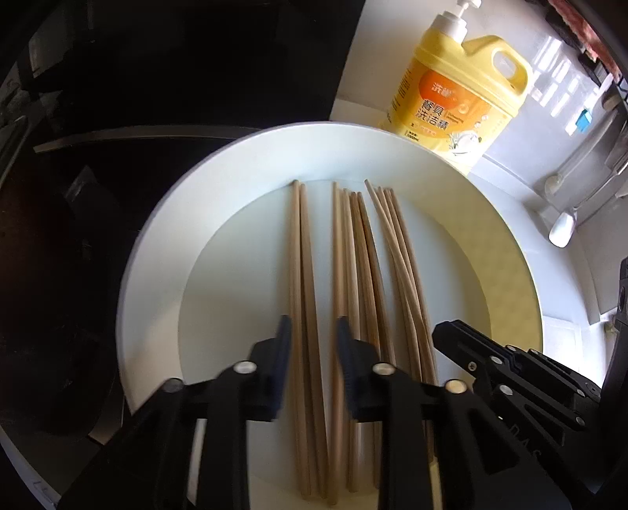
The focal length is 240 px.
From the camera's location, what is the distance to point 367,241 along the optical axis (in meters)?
0.186

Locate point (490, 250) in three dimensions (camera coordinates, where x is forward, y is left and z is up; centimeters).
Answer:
(18.2, -16.6, 1.1)

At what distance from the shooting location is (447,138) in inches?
8.45

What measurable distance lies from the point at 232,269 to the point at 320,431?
0.120 metres

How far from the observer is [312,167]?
190 mm

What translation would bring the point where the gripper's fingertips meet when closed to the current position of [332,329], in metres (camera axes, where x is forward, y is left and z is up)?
(0.023, -0.012, -0.009)

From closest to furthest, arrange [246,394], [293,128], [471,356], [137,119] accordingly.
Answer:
[246,394], [471,356], [293,128], [137,119]

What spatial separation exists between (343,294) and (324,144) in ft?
0.380

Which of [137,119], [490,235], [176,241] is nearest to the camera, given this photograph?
[176,241]

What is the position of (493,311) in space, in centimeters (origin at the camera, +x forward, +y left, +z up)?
(18.1, -17.3, -4.7)

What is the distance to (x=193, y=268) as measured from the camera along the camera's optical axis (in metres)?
0.151

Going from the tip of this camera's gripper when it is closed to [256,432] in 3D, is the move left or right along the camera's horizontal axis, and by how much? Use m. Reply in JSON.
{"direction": "left", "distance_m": 0.035}

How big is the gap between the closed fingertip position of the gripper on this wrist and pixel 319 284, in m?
0.040

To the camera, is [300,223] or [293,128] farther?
[300,223]

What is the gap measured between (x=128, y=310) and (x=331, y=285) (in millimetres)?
127

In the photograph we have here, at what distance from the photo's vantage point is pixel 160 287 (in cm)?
11.4

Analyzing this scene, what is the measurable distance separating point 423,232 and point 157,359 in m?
0.226

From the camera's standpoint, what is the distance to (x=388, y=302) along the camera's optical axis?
0.558 feet

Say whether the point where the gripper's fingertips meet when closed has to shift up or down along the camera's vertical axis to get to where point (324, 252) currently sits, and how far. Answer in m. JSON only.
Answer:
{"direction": "up", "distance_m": 0.042}

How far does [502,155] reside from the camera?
29.1 cm

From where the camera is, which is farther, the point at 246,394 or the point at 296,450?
the point at 296,450

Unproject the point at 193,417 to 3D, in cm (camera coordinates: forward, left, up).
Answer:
(6.4, 4.2, -5.4)

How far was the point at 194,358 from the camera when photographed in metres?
0.128

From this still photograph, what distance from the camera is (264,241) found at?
0.171 metres

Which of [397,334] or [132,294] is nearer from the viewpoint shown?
[132,294]

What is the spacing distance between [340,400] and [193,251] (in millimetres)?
137

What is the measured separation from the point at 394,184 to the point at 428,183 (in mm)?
33
